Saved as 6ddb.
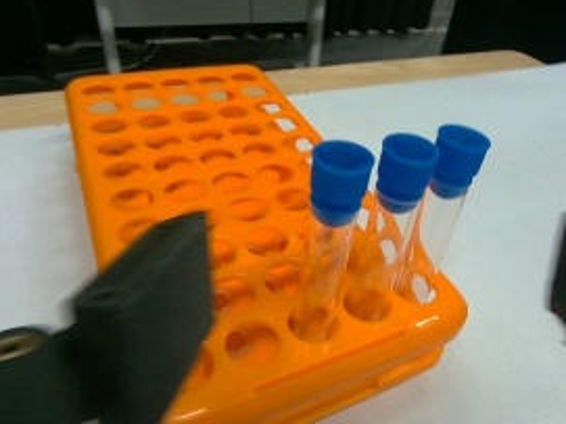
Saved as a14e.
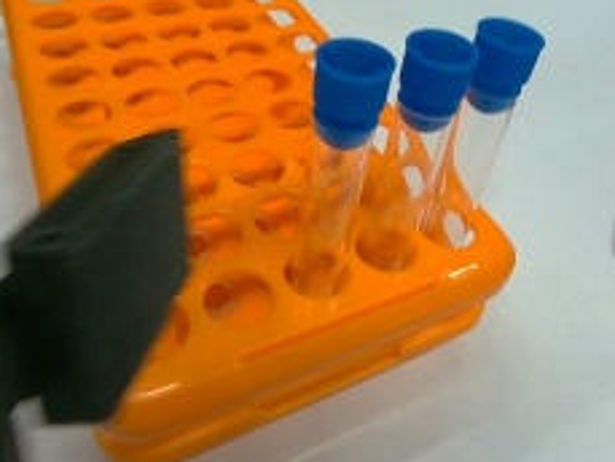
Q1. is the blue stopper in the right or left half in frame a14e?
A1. right

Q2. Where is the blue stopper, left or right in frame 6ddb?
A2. right

